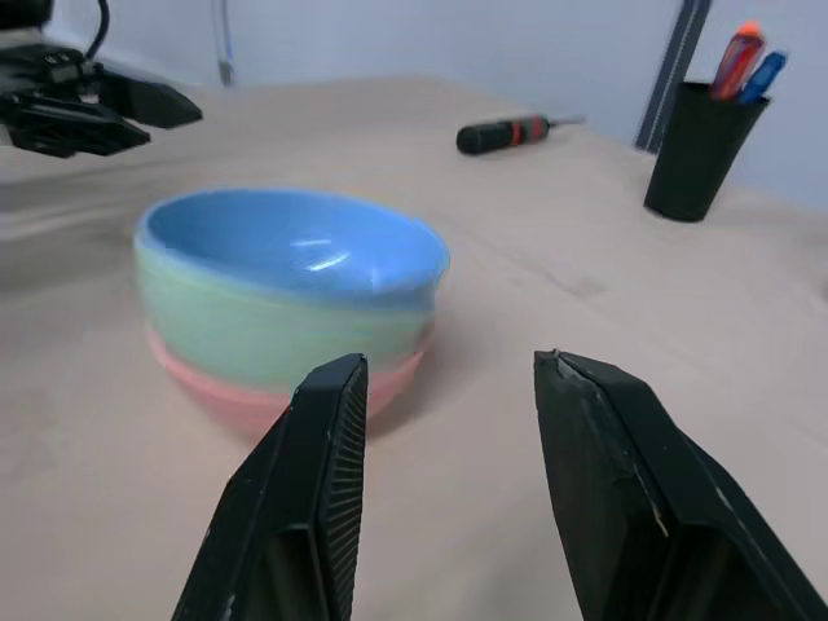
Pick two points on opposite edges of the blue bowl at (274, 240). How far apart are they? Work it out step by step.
Physical size: about 13.4 cm
Endpoints: (142, 222), (448, 264)
Size in pixels = sqrt((448 - 142)^2 + (264 - 222)^2) = 309 px
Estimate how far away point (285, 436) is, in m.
0.068
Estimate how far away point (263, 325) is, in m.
0.182
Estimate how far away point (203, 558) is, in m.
0.057
